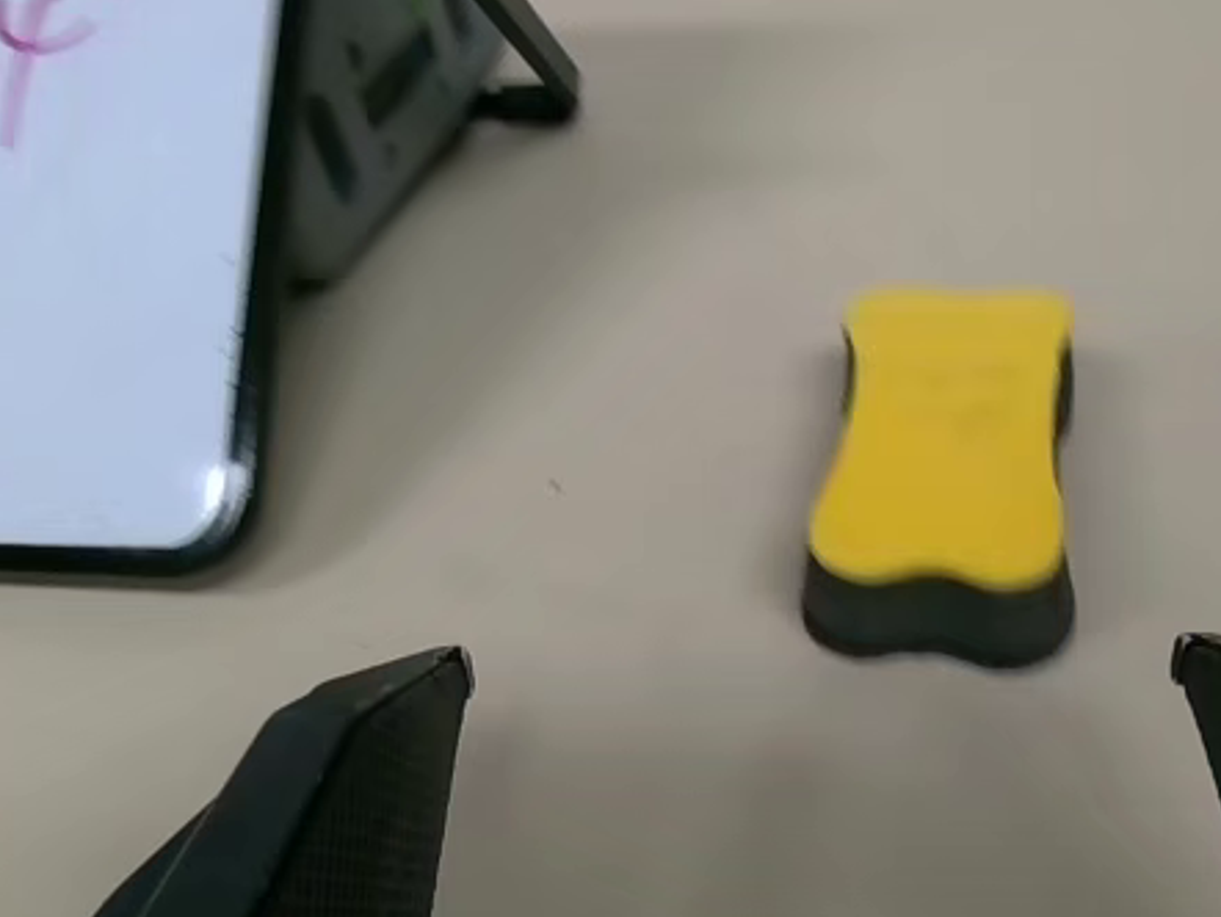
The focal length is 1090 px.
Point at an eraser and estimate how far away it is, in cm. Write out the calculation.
Location: (940, 476)
Edges: (824, 479), (1059, 479)
Span in the image = 1059 − 824 = 235 px
True span ≈ 3.1 cm
Distance = focal length × true span / span in the image = 1090 × 3.1 / 235 = 14.4 cm
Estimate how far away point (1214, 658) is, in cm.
9.6
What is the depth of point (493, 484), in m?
0.173
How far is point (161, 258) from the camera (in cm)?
16.4
